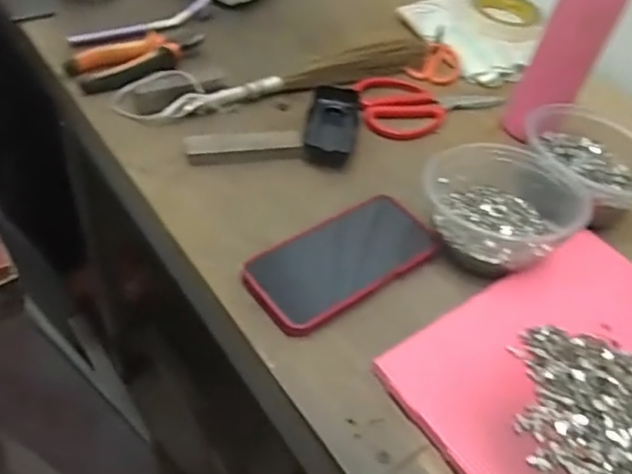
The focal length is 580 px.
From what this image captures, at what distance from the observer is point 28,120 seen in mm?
896

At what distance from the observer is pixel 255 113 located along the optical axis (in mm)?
628

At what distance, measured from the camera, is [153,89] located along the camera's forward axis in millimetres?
581

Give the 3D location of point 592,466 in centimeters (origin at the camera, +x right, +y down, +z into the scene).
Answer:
(18.3, 15.2, 38.5)

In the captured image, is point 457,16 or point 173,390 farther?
point 173,390

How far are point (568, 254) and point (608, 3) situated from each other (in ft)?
0.808

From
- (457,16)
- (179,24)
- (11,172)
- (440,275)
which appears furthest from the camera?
(11,172)

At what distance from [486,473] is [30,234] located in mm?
815

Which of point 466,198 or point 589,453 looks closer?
point 589,453

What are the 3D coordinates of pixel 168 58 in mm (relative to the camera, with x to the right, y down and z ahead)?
(-162, -196, 640)

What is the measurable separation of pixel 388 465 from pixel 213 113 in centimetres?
39.1

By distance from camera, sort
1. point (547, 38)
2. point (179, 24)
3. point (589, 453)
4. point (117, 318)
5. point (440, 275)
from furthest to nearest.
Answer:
point (117, 318)
point (179, 24)
point (547, 38)
point (440, 275)
point (589, 453)

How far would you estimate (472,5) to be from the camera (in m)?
0.792

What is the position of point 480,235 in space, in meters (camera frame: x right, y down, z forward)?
(0.141, -0.001, 0.499)

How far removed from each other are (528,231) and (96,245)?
655 mm

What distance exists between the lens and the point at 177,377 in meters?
1.020

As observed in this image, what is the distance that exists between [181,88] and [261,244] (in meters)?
0.196

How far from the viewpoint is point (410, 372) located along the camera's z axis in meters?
0.417

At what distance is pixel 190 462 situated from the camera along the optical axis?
1011mm

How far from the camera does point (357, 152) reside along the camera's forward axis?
0.599 metres

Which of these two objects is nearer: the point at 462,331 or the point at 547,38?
the point at 462,331

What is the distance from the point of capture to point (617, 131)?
59.8 centimetres

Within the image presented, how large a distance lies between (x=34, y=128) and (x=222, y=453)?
0.612 metres
